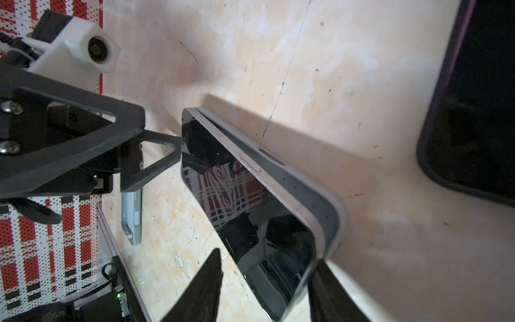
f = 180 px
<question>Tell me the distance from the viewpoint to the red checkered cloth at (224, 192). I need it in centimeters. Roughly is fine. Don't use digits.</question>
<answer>Thirteen centimetres.</answer>
